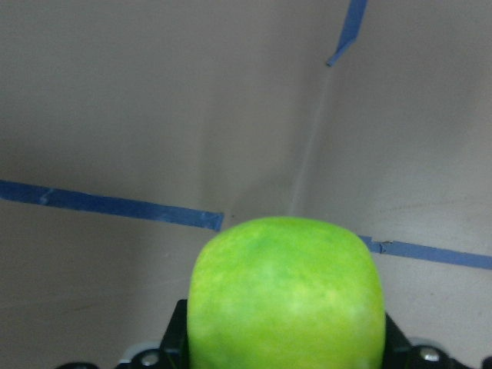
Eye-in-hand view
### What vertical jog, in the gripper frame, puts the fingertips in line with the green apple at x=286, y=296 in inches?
Up 0.9 inches

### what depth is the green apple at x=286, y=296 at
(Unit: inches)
Approx. 4.9 inches

